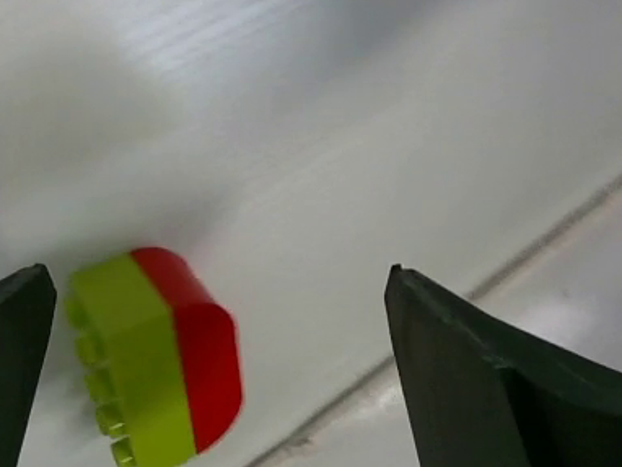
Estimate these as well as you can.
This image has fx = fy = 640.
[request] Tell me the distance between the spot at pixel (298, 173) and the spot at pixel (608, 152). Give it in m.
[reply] 0.186
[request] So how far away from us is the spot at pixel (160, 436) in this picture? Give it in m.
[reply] 0.192
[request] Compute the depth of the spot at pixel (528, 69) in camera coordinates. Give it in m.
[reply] 0.258
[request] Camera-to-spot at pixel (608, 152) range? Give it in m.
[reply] 0.324
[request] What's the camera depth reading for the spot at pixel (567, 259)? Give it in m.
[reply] 0.342
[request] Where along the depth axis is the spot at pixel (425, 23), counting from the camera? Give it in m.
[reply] 0.215
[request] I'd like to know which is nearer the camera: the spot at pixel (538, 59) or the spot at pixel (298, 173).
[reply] spot at pixel (298, 173)
